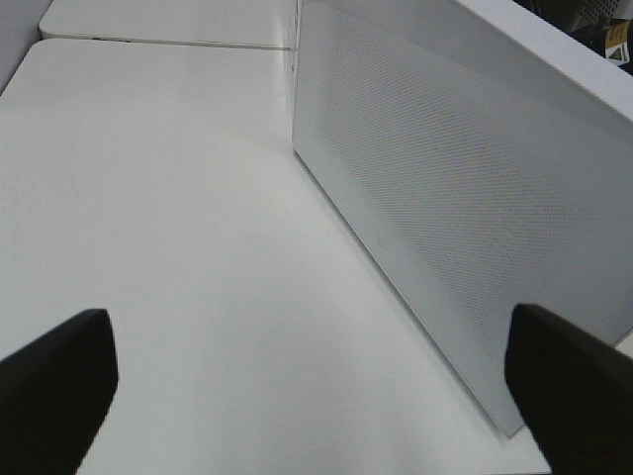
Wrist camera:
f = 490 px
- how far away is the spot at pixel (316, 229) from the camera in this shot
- As far as I can tell, the spot at pixel (316, 229) is 46.4 cm from the camera.
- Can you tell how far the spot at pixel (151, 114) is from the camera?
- The z-distance from the camera to the spot at pixel (151, 114) is 56.0 cm.
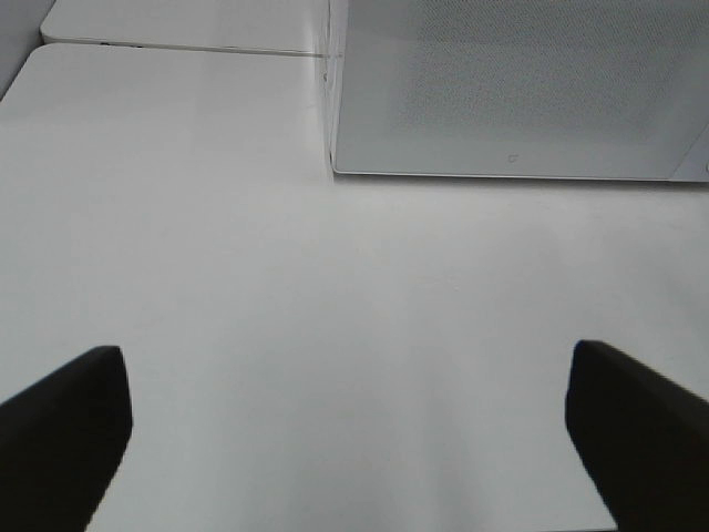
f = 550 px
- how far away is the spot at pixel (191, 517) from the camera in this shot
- As far as I can tell, the spot at pixel (191, 517) is 32.3 cm from the camera.
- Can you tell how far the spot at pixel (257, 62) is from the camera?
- The z-distance from the camera to the spot at pixel (257, 62) is 65.3 cm.
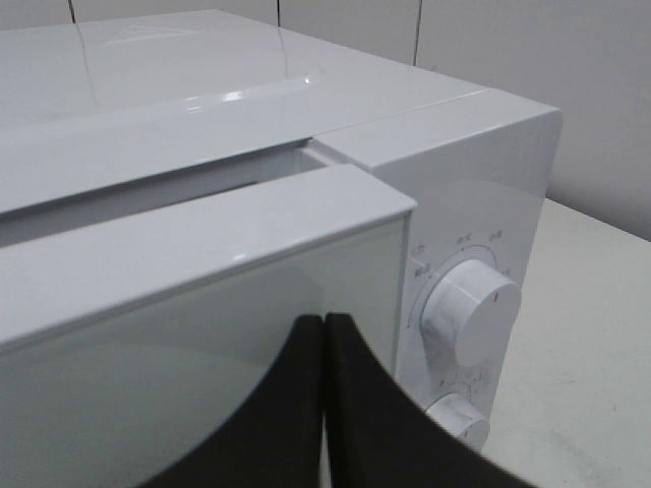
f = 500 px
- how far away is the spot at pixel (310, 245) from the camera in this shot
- As far as I can tell, the spot at pixel (310, 245) is 11.4 cm from the camera.
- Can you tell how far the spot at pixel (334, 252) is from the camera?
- The z-distance from the camera to the spot at pixel (334, 252) is 12.0 cm.
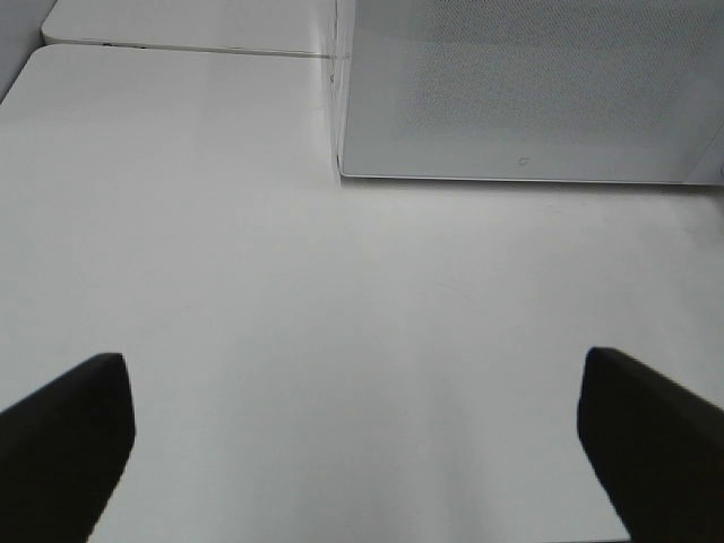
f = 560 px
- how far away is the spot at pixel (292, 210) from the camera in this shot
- As far as I can tell, the spot at pixel (292, 210) is 49.8 cm from the camera.
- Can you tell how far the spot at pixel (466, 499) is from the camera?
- The z-distance from the camera to the spot at pixel (466, 499) is 34.3 cm.
